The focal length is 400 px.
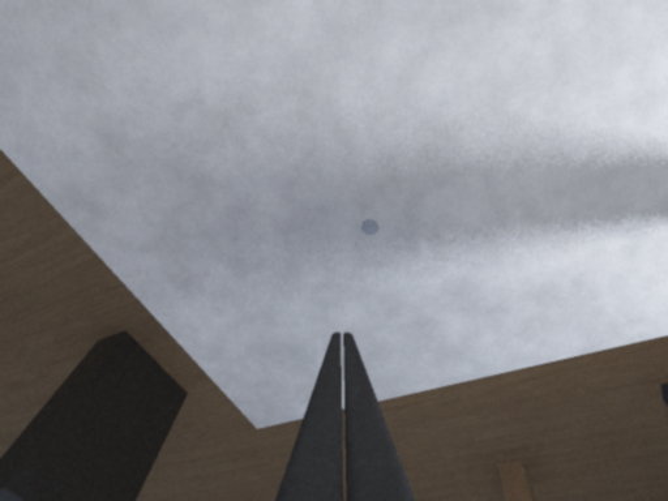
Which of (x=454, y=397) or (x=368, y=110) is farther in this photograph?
(x=454, y=397)

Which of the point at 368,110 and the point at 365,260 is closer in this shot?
the point at 368,110

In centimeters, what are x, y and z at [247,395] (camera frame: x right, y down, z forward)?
(-14.3, 24.0, 65.9)

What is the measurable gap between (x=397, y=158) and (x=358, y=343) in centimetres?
27.7

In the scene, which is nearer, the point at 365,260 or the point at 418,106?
the point at 418,106

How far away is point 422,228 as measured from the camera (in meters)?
0.46

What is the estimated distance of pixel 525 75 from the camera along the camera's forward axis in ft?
1.20

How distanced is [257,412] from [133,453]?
1247 millimetres

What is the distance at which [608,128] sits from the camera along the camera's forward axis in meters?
0.38

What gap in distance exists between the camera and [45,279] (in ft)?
5.38

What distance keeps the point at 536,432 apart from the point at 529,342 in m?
1.64

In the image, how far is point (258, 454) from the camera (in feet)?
7.16

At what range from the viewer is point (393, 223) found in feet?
1.51

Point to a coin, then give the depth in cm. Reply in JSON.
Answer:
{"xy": [369, 226], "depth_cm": 46.4}

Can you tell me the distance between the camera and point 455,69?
36.9cm

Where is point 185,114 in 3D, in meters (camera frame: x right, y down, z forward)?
(-0.155, -0.142, 0.417)

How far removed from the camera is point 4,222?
150.3 centimetres

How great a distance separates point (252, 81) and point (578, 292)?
0.45 m
